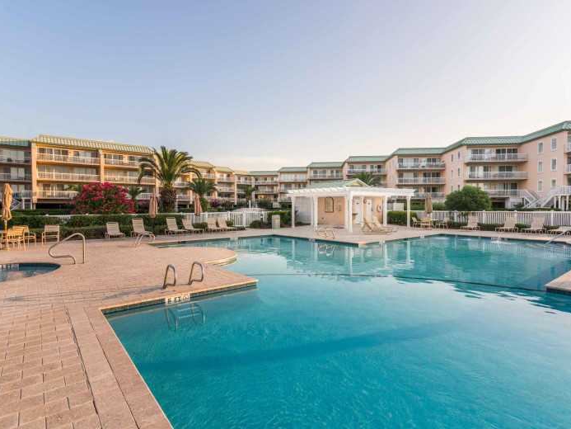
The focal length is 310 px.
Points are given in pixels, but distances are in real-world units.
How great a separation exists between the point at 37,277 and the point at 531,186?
45.2 meters

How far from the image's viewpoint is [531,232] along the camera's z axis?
19.1 m

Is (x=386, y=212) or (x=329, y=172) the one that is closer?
(x=386, y=212)

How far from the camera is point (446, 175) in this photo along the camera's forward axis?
44220mm

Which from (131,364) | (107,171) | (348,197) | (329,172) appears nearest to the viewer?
(131,364)

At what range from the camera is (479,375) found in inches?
154

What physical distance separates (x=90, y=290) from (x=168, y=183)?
821 inches

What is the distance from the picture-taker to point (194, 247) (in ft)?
45.2

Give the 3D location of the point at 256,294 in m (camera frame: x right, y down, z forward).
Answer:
(-0.67, 1.87, 7.14)

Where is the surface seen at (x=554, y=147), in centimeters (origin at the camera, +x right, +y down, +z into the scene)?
(2810, -702, 3195)

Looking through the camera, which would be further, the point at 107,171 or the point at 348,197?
the point at 107,171

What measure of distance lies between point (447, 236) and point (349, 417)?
732 inches

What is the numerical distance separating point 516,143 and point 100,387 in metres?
47.0

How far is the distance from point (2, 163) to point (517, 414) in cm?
4775

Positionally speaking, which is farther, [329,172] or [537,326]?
[329,172]

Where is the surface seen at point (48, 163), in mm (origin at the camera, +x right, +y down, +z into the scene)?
(-28207, -6019, 36553)

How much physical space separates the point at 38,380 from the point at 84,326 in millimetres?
1507

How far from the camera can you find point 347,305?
655 centimetres

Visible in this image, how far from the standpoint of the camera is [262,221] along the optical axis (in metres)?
24.0

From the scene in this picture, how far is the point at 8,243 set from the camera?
1375 cm

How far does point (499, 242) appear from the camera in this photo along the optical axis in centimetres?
1634

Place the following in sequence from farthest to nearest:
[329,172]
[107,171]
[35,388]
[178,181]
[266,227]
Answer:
[329,172] → [178,181] → [107,171] → [266,227] → [35,388]

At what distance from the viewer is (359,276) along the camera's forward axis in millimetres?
9085
